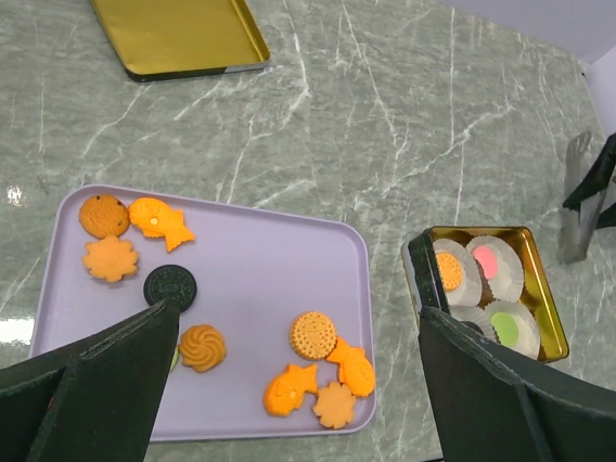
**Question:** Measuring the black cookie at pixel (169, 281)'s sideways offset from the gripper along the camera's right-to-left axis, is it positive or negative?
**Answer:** Positive

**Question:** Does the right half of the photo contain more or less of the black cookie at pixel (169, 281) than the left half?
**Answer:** Less

